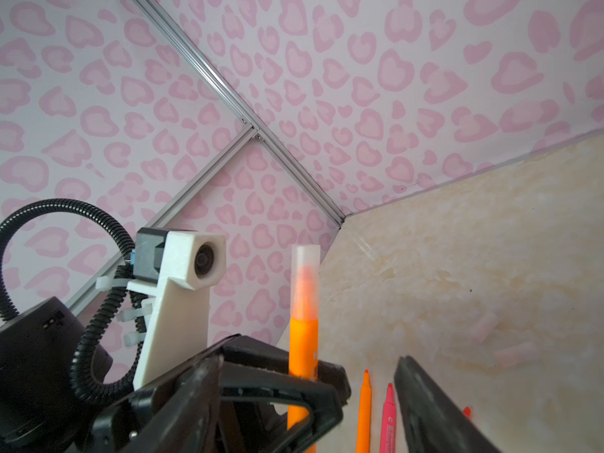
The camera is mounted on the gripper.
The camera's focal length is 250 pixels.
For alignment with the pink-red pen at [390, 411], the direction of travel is right.
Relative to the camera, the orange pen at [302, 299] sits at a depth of 134 millimeters.
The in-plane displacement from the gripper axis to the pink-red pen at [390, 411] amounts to 107 millimeters to the right and 246 millimeters down.
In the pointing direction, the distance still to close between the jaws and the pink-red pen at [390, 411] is 123 millimeters.
